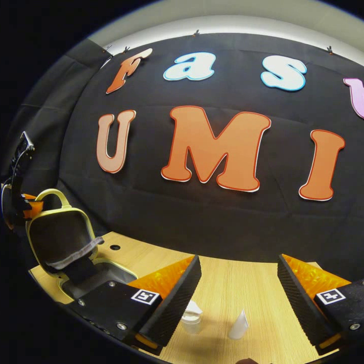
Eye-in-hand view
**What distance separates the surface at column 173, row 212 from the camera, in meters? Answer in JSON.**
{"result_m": 0.641}

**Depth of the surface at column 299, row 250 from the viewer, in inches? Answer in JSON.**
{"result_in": 19.4}

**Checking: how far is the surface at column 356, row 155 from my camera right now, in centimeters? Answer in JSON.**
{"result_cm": 34.6}

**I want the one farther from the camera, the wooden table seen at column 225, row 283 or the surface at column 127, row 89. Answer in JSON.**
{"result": "surface at column 127, row 89"}

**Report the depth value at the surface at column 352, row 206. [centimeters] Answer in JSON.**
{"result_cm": 37.6}

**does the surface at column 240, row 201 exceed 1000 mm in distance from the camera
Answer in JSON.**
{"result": false}

